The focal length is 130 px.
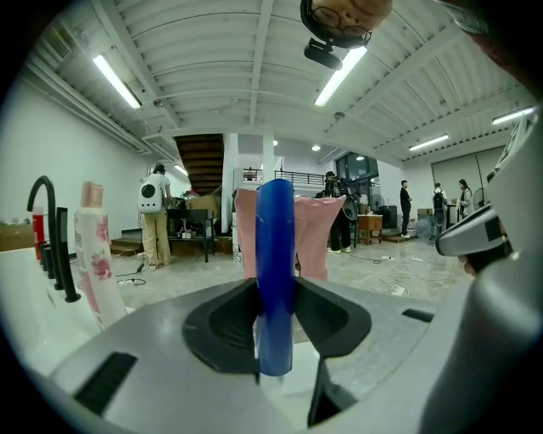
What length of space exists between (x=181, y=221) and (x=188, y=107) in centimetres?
233.9

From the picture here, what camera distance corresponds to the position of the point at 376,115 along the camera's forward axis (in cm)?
188.9

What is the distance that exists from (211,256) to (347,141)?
4.301 meters

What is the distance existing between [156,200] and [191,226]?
3.696 ft

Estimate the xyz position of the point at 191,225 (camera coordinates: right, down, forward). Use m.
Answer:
(-1.711, 0.252, 2.433)

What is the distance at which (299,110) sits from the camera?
7.251 feet

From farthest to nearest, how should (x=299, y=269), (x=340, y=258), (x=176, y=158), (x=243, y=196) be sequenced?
(x=176, y=158) > (x=340, y=258) > (x=299, y=269) > (x=243, y=196)

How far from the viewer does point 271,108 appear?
7.110 feet

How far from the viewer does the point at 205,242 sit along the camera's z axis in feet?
6.282

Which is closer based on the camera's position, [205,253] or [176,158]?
[205,253]

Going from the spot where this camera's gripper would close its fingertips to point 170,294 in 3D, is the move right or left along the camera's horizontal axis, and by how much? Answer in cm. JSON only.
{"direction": "left", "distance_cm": 99.7}

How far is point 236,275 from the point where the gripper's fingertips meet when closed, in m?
1.676

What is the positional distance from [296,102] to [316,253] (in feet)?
8.907

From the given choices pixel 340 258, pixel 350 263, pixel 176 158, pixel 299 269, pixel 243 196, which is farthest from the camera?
pixel 176 158

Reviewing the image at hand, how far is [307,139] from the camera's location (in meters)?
2.905

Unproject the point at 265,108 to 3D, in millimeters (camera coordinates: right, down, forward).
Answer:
(-136, -2155, 2168)

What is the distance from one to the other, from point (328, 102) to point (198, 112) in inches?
104.63

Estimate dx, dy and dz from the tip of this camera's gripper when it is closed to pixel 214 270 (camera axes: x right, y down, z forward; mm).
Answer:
(-820, 740, 1499)

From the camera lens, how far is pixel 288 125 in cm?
267.0

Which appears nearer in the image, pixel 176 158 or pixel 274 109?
pixel 274 109

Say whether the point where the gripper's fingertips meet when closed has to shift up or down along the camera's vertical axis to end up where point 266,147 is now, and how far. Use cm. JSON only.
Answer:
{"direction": "up", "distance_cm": 149.4}

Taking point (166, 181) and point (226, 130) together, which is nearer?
point (166, 181)

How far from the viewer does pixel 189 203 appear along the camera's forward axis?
227.5 centimetres

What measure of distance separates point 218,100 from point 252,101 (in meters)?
0.703

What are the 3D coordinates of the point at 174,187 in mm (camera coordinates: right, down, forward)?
(-3858, -1032, 4272)

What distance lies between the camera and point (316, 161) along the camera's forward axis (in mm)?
6015

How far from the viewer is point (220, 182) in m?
4.020
